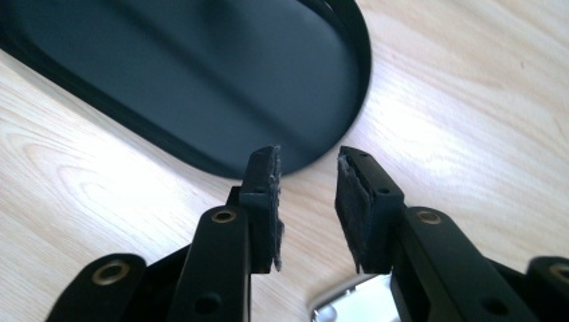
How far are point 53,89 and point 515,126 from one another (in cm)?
34.2

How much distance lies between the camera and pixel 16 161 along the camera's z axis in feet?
0.68

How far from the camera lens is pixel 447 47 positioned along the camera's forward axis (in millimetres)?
217

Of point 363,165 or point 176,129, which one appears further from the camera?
point 176,129

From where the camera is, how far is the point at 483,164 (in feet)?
0.69

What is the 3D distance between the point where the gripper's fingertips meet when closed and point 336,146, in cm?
10.3

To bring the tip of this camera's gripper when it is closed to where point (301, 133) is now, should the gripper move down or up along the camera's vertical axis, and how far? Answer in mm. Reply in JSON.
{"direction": "up", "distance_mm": 26}

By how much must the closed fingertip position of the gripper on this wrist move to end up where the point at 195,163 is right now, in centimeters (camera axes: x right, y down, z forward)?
(-7.1, -0.5, 9.1)

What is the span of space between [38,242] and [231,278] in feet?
0.74

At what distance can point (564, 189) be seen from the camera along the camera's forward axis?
210 millimetres

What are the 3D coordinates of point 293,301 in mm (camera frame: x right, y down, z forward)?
(6, 98, 202)

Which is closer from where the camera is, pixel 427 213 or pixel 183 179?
pixel 427 213

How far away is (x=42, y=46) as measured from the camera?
21.3 cm

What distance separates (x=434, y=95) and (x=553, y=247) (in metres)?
0.14

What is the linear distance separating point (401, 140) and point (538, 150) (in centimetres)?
10.1

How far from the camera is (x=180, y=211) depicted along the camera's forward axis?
8.12 inches

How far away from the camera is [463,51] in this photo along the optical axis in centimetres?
21.7

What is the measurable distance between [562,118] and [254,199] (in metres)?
0.26

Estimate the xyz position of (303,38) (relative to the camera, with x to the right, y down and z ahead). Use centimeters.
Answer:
(1.5, -9.0, 21.4)

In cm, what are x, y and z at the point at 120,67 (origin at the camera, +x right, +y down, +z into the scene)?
(-12.0, -6.8, 21.2)

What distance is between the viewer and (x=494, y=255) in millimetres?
206

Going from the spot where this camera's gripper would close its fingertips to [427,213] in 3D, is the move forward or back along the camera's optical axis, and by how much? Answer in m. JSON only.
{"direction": "back", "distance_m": 0.041}

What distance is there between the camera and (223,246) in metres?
0.06

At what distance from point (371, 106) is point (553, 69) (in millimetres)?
141

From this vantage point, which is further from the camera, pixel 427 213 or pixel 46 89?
pixel 46 89
